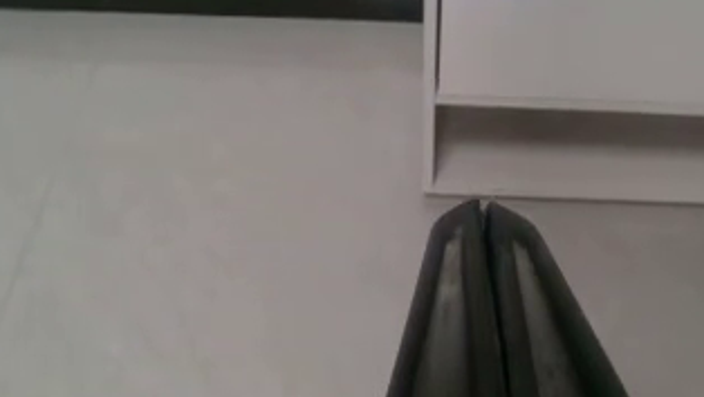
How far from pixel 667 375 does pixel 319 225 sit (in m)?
0.38

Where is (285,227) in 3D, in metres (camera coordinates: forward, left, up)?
(0.773, 0.069, -0.032)

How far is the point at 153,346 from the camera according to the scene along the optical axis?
2.295 feet

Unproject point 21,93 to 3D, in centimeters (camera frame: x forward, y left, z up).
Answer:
(89.9, 38.3, 12.0)

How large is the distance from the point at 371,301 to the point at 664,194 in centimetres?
33.2

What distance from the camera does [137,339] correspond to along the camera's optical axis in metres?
0.70

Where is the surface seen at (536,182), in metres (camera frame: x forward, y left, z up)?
(0.764, -0.194, 0.016)

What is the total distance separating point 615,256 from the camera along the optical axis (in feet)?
2.41

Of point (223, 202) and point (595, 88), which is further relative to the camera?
point (223, 202)

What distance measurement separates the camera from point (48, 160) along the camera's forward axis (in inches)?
33.00

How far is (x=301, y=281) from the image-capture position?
733 mm

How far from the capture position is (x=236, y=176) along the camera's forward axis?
2.674ft

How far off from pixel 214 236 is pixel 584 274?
1.248ft

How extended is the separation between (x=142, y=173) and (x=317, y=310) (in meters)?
0.26

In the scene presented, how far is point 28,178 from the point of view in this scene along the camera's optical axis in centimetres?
82.5

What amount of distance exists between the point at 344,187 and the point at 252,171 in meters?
0.10

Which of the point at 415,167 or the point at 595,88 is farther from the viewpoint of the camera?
the point at 415,167

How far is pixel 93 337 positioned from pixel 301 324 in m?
0.20

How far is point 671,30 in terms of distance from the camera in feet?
1.90

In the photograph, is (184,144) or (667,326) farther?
(184,144)

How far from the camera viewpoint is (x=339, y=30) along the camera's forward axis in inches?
37.05
